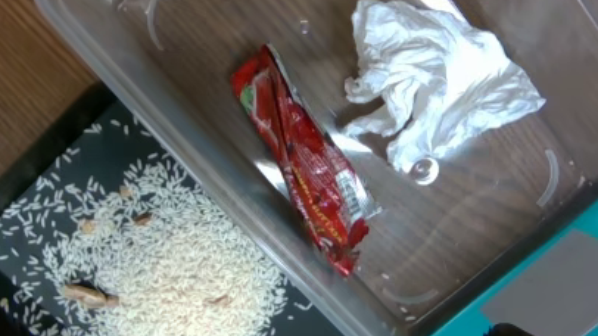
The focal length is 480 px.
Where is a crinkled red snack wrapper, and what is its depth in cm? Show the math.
Location: (333, 202)
Opposite edges: (245, 62), (357, 244)
Span in pixels = √((357 - 245)² + (244 - 62)²) = 214 px
Physical span ≈ 13.4 cm
Distance = focal length · physical span / span in pixels = 480 · 13.4 / 214 = 30.1 cm
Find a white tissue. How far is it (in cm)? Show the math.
Location: (445, 77)
Opposite edges: (437, 157), (453, 15)
Span in pixels = √((453 - 437)² + (157 - 15)²) = 143 px
Physical span ≈ 8.0 cm
Distance = focal length · physical span / span in pixels = 480 · 8.0 / 143 = 26.9 cm
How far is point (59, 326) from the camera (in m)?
0.32
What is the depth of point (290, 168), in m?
0.28
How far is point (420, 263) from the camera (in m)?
0.33
